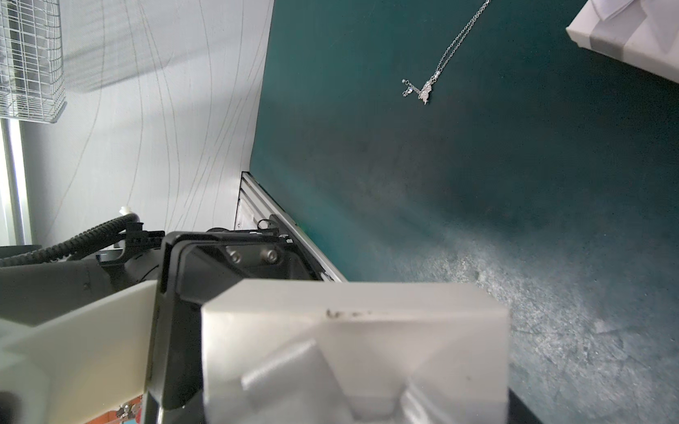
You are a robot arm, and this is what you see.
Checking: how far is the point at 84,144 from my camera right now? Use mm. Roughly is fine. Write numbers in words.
Five hundred thirty-seven millimetres.

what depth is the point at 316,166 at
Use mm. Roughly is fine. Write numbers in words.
Four hundred sixty-five millimetres.

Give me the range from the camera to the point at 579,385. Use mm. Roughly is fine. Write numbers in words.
One hundred ninety-nine millimetres.

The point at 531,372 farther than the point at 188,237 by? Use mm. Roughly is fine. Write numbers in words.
Eighty-two millimetres.

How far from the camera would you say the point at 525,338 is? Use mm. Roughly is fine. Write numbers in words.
Two hundred twenty-six millimetres.

